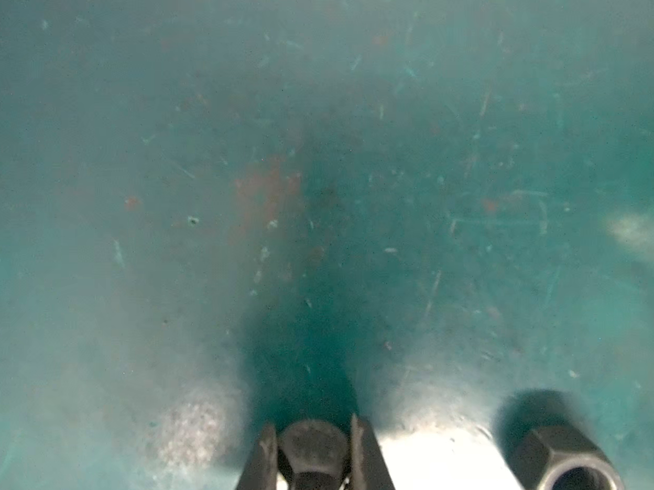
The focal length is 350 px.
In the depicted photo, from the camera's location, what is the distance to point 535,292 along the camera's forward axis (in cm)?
9.4

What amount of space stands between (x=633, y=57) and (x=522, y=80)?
0.086ft

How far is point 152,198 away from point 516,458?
117mm

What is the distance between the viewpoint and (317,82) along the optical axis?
0.089 metres

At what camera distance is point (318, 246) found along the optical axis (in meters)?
0.093

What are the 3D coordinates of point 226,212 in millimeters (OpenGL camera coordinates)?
(-27, 8, -91)

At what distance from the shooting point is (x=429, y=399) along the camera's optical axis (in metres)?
0.096

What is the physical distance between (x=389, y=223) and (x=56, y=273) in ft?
0.299

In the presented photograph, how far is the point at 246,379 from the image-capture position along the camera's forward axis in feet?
0.313

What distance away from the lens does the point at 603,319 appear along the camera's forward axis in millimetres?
95

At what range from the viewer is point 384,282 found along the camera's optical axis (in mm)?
94

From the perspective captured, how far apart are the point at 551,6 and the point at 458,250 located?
2.30 inches

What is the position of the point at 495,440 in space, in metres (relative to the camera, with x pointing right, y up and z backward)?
(0.045, -0.050, -0.098)

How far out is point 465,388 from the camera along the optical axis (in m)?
0.096

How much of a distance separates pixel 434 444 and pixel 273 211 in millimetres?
74

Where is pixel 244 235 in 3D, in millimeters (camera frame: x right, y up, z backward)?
(-22, 2, -92)

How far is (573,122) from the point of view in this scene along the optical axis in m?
0.090

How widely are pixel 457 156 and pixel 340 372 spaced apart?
0.061m
